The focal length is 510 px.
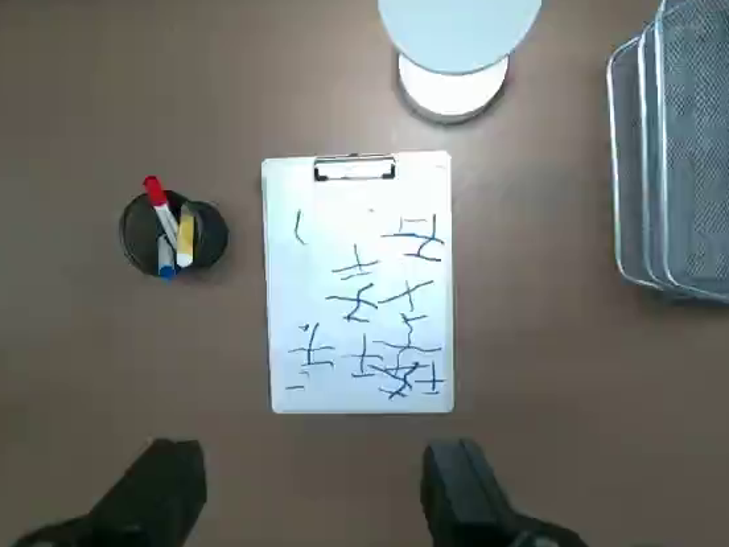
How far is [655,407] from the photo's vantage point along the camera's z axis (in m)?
0.60

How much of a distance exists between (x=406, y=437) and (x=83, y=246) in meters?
0.47

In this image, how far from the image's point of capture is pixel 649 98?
46.5 cm

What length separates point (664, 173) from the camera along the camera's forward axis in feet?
1.45

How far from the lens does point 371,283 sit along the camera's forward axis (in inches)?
23.95

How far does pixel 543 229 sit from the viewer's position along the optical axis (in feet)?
1.96

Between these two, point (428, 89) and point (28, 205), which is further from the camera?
point (28, 205)

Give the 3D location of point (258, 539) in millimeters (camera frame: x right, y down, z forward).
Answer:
(-136, 340, 633)

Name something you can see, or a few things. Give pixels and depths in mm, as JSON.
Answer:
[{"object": "paper", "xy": [361, 287], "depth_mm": 609}, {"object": "metal clip", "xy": [355, 167], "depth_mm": 601}, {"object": "blue pen", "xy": [167, 263], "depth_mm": 501}, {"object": "white desk lamp", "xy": [458, 35], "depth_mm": 374}, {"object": "small black pen cup", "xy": [172, 234], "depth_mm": 530}]

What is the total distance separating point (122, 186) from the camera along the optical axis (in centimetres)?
62.2

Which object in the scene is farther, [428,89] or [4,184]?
[4,184]

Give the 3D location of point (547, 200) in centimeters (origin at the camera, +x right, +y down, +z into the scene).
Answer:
(21.0, -8.4, 59.5)

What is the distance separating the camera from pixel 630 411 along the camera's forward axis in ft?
1.98

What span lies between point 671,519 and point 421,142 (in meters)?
0.54

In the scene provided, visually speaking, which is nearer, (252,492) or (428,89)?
(428,89)

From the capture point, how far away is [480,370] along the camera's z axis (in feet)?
2.00

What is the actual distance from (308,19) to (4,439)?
25.92 inches

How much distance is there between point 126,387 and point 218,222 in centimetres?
24.7
